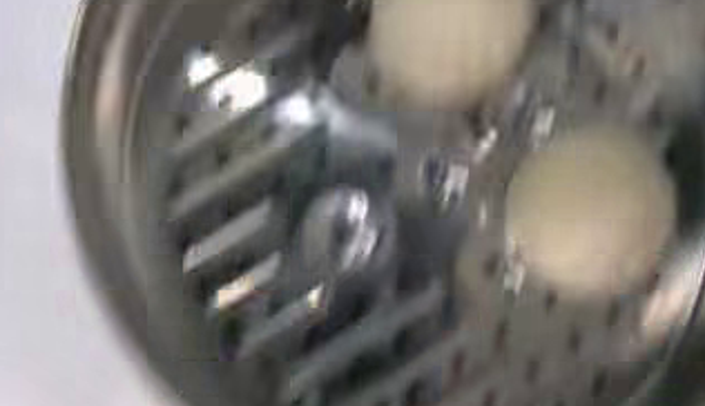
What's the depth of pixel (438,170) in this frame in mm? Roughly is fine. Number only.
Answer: 347
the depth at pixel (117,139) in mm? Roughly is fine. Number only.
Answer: 315
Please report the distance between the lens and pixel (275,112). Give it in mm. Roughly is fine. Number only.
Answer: 349
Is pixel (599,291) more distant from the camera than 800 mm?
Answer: No.
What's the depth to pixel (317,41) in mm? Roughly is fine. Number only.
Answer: 358
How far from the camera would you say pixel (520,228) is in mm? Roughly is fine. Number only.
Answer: 322
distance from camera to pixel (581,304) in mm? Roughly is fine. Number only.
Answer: 335
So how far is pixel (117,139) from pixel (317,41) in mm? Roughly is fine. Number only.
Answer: 106
